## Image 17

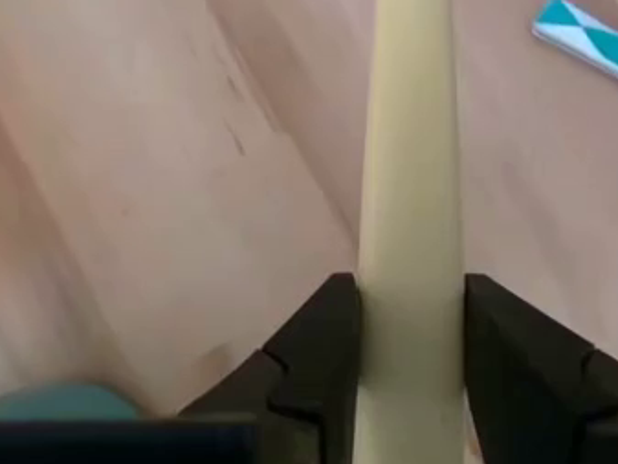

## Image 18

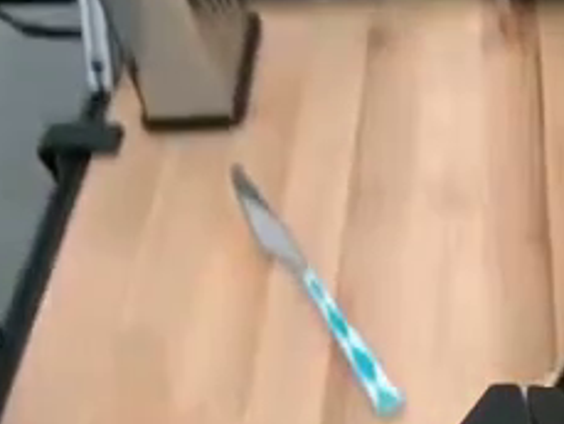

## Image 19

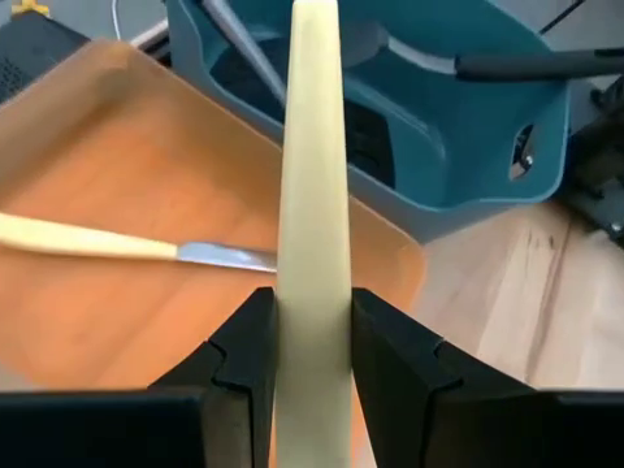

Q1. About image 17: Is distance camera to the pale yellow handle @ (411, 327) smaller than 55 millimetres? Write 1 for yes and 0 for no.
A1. 0

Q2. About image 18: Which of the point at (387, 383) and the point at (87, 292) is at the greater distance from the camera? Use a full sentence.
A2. Seen from the camera, of the point at (387, 383) and the point at (87, 292) the further one is the point at (87, 292).

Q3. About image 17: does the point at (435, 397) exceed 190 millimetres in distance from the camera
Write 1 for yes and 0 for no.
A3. 0

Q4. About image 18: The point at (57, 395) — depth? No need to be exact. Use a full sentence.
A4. The distance from the camera to the point at (57, 395) comes out to 516 millimetres.

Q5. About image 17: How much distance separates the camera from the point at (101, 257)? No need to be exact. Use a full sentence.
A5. The point at (101, 257) has a depth from the camera of 272 millimetres.

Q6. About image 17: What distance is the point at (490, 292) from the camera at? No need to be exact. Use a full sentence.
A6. The distance from the camera to the point at (490, 292) is 93 millimetres.

